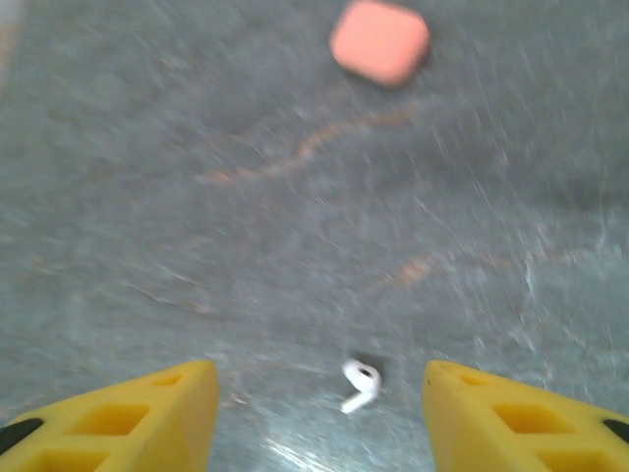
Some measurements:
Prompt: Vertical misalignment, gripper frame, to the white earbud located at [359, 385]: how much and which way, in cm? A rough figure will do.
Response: 10 cm down

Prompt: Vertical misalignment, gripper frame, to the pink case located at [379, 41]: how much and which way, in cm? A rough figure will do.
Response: 8 cm up

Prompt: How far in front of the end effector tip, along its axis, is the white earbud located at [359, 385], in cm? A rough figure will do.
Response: 9 cm

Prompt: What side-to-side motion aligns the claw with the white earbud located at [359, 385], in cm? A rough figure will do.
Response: 2 cm right

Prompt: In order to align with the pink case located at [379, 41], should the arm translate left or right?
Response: right

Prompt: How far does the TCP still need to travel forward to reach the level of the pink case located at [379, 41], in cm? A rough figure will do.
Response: 20 cm

